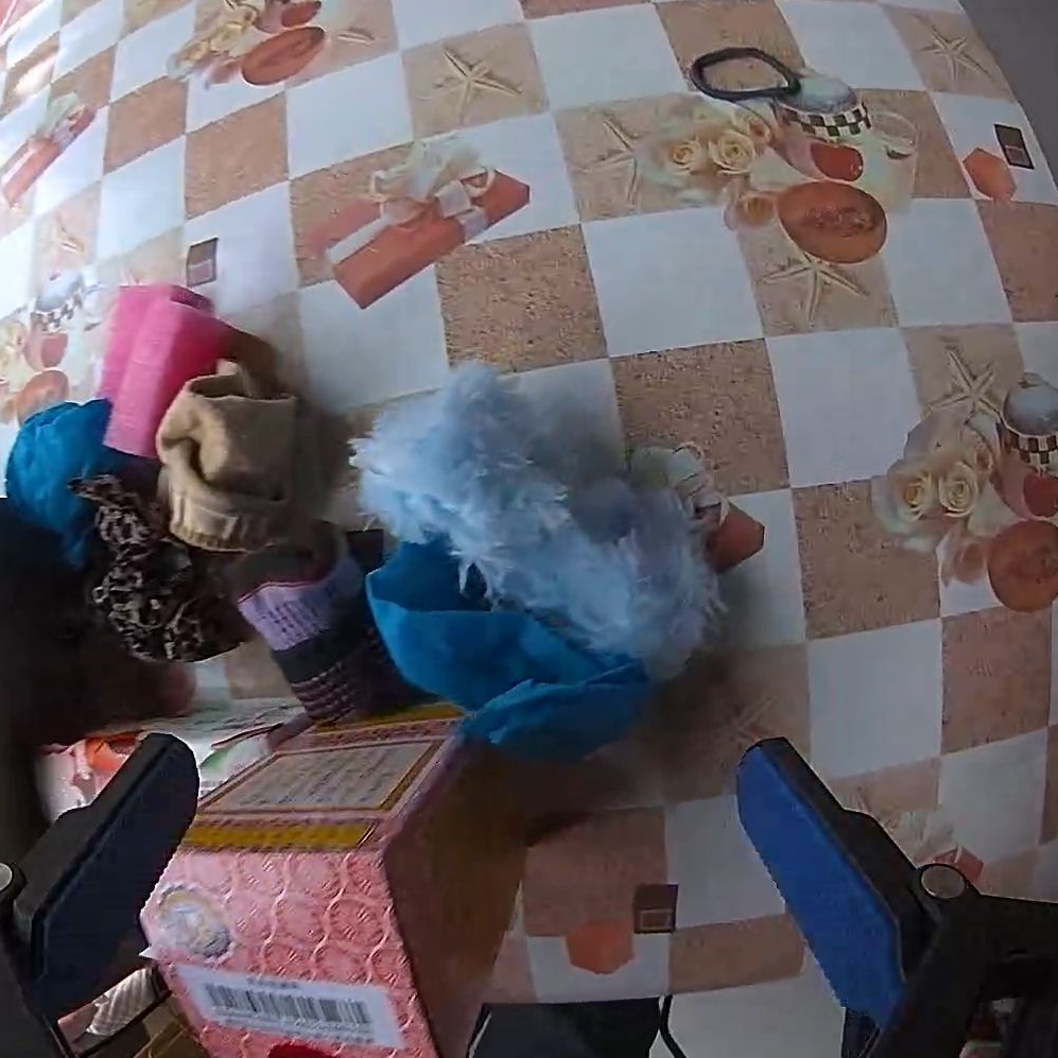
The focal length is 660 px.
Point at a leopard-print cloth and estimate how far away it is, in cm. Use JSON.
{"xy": [159, 600], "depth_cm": 25.6}
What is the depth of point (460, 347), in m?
0.27
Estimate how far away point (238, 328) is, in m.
0.29
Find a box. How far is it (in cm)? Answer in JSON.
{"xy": [330, 906], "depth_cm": 12.8}
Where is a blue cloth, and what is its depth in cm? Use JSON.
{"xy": [542, 696], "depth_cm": 18.9}
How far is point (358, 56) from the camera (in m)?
0.27
